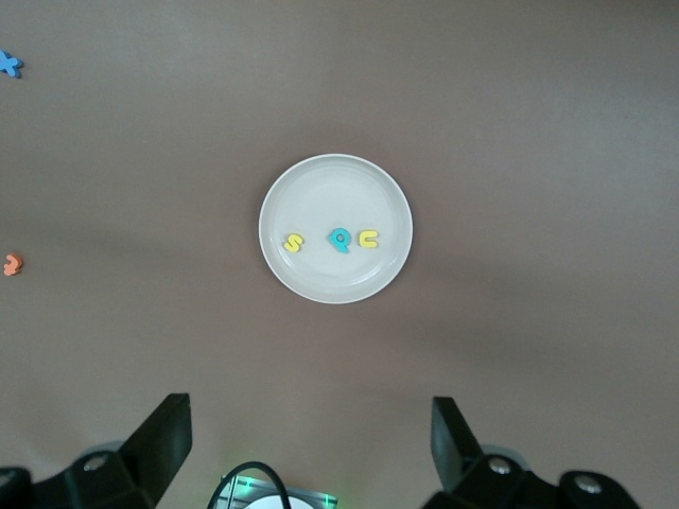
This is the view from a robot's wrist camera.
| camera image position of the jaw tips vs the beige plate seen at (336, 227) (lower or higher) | lower |
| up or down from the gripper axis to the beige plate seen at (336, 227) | up |
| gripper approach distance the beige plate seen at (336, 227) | 394 mm |
